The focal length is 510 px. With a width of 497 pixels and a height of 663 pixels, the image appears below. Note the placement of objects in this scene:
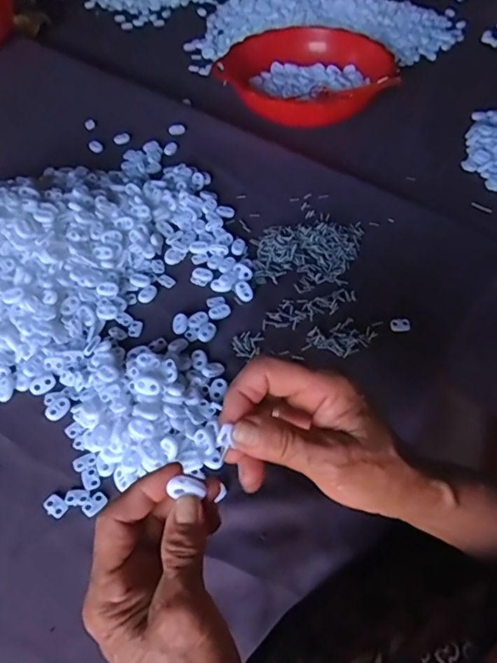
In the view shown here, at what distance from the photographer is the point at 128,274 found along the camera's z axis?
54.8 centimetres

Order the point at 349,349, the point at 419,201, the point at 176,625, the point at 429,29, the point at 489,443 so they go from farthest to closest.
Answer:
the point at 429,29 → the point at 489,443 → the point at 419,201 → the point at 349,349 → the point at 176,625

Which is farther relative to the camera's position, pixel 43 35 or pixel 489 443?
pixel 43 35

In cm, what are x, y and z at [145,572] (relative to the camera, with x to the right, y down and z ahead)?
(-5.1, 11.9, 25.4)

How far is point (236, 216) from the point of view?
0.611 m

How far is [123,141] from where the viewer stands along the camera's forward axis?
2.351ft

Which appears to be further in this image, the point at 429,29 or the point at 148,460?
the point at 429,29

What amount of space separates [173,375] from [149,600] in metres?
0.225

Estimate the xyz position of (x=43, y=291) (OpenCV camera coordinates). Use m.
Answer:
(-0.200, -0.039, 0.501)

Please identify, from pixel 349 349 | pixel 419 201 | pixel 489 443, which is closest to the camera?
pixel 349 349

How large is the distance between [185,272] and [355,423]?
0.341m

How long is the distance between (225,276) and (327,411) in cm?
30.0

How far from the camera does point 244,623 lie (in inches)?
14.13

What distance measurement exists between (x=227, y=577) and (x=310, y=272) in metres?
0.318

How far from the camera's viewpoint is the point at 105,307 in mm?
514

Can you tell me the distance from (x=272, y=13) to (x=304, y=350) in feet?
2.440

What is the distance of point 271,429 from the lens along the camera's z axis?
0.260 metres

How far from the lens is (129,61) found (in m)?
0.909

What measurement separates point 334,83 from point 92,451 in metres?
0.643

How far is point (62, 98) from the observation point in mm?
797

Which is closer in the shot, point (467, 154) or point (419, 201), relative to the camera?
point (419, 201)

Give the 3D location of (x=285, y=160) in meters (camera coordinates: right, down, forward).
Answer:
(0.050, -0.232, 0.695)

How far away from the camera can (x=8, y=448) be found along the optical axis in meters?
0.432
